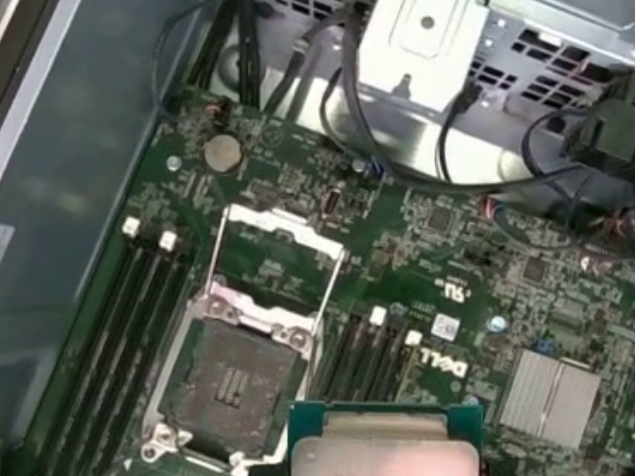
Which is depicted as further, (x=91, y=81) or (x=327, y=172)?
(x=327, y=172)

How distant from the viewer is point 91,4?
23.8 cm

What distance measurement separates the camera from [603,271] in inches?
14.36

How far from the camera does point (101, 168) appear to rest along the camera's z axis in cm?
32.8

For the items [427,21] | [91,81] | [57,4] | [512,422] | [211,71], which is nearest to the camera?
[57,4]

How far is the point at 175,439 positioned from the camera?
0.355 meters

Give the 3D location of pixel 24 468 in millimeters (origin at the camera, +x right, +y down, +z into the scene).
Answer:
(-150, 118, 355)

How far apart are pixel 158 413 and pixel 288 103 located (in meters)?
0.184

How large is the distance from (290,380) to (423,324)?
0.077 meters

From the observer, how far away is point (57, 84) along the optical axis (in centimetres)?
23.7

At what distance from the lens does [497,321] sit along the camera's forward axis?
357 mm

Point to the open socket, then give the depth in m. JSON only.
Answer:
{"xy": [216, 379], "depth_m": 0.359}

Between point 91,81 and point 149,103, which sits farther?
point 149,103

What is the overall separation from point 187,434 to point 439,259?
16.1cm

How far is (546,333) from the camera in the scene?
36.2 centimetres

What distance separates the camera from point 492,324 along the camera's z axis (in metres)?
0.358

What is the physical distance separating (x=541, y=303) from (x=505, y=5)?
0.522 feet

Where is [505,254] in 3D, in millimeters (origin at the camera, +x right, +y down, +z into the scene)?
(103, 9, 367)
